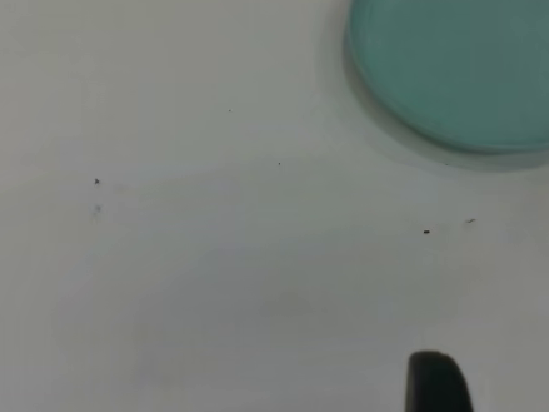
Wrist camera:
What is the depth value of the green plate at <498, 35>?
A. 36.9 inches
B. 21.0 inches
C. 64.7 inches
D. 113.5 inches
B
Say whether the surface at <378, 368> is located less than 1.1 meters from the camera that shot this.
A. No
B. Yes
B
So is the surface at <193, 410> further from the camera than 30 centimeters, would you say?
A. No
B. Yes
B
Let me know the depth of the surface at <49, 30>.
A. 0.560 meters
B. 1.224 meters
A
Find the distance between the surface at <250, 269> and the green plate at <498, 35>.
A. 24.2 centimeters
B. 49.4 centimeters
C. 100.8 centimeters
A
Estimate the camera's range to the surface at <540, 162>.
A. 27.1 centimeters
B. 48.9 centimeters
B
